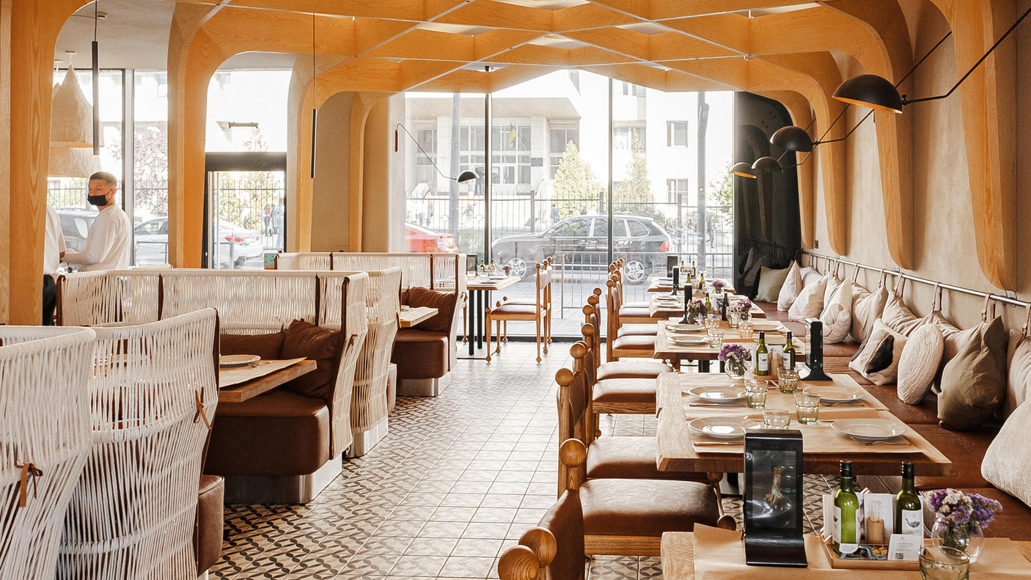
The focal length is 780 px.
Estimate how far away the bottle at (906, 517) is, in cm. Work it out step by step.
Opposite edges: (913, 464), (903, 559)
Actual size ≈ 19.3 cm
Size in the image = √((913 − 903)² + (559 − 464)²) = 96 px
Distance = focal length × actual size ÷ size in the image = 780 × 19.3 ÷ 96 = 156.8 cm
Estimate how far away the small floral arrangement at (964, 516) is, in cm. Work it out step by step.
Opposite edges: (926, 506), (1002, 506)
Actual size ≈ 15.4 cm
Size in the image = 1002 − 926 = 76 px
Distance = focal length × actual size ÷ size in the image = 780 × 15.4 ÷ 76 = 158.1 cm
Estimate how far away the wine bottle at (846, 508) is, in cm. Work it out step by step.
Opposite edges: (847, 461), (845, 554)
Actual size ≈ 19.0 cm
Size in the image = √((847 − 845)² + (554 − 461)²) = 93 px
Distance = focal length × actual size ÷ size in the image = 780 × 19.0 ÷ 93 = 159.4 cm
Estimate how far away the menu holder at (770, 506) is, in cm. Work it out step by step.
Opposite edges: (772, 430), (775, 565)
Actual size ≈ 27.6 cm
Size in the image = √((775 − 772)² + (565 − 430)²) = 135 px
Distance = focal length × actual size ÷ size in the image = 780 × 27.6 ÷ 135 = 159.5 cm
